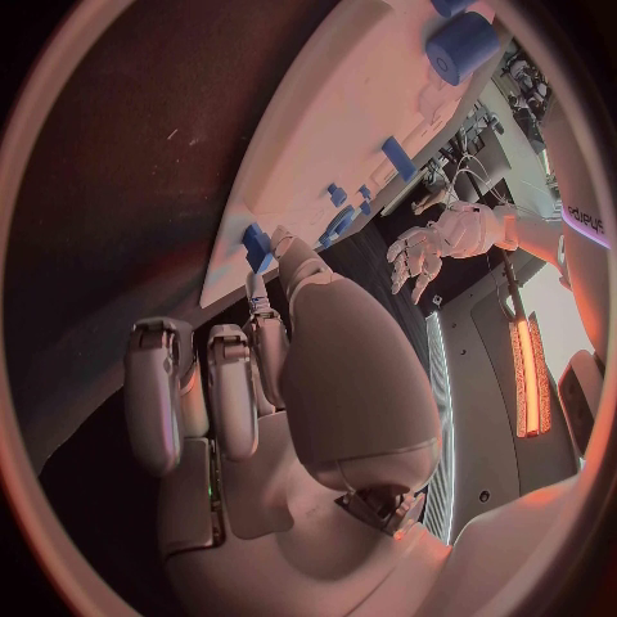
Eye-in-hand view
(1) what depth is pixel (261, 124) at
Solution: Approx. 0.06 metres.
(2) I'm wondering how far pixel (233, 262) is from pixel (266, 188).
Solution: Approx. 0.08 metres.
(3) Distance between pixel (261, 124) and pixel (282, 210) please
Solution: Approx. 0.05 metres.
